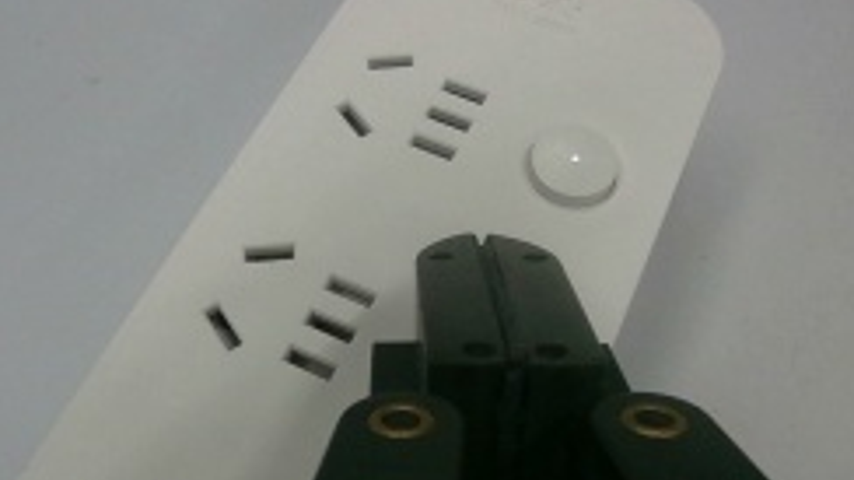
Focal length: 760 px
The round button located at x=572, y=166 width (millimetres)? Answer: 16
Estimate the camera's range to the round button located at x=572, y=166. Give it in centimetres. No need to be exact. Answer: 12
